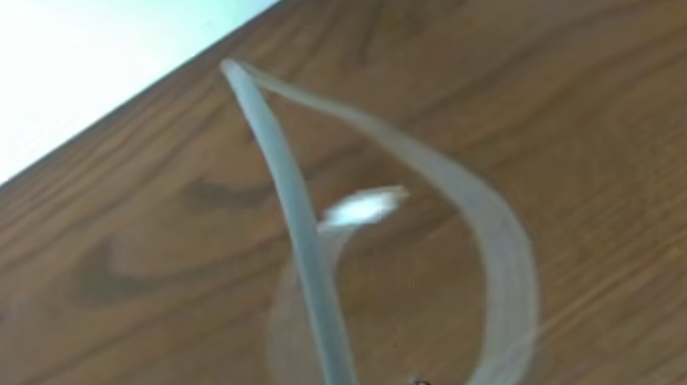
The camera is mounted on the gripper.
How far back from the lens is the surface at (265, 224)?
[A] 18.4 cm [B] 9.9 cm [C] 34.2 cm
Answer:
[C]
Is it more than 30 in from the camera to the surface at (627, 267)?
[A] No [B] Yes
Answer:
[A]
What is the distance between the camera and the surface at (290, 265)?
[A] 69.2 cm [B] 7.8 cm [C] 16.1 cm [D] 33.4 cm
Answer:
[D]
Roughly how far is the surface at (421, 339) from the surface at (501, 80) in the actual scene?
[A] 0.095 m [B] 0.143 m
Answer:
[B]
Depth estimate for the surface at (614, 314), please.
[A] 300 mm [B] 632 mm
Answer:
[A]
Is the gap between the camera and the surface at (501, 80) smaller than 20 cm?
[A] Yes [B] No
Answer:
[B]
